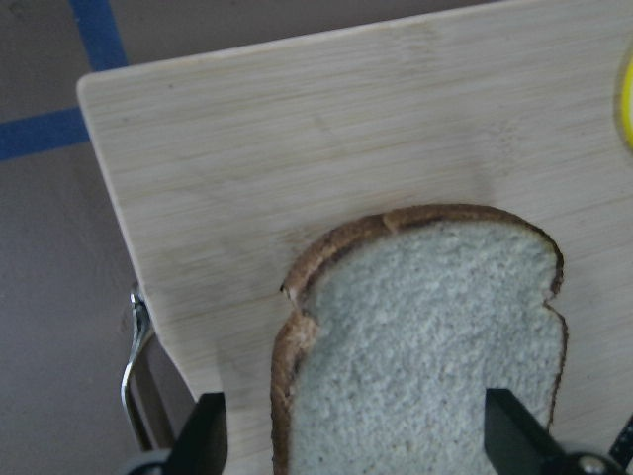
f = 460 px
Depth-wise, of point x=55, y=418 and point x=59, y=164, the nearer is point x=59, y=164.
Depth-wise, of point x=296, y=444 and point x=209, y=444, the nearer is point x=209, y=444.
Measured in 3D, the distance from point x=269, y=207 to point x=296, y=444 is 8.0 centimeters.
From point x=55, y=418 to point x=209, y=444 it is 6.7 centimeters.
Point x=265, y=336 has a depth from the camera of 15.0 centimeters.
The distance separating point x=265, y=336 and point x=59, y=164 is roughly 8.1 centimeters.
